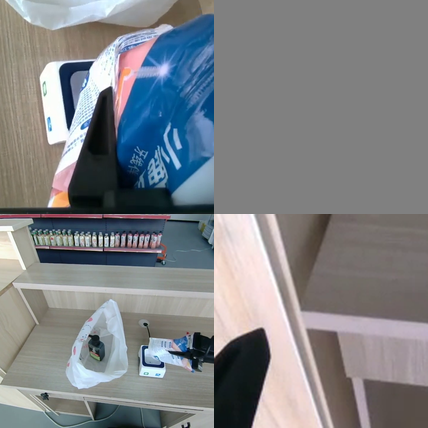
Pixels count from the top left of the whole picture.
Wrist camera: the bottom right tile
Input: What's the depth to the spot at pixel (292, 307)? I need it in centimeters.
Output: 57.7 cm.
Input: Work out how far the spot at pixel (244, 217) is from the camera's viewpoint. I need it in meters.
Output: 0.469 m.
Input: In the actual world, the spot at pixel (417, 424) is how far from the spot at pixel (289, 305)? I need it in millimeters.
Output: 583 mm.
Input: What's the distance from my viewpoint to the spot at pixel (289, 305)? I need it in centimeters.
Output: 57.0 cm.
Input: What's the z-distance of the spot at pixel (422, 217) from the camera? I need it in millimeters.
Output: 558 mm.
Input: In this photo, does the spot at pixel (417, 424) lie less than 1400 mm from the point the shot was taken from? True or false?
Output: True.
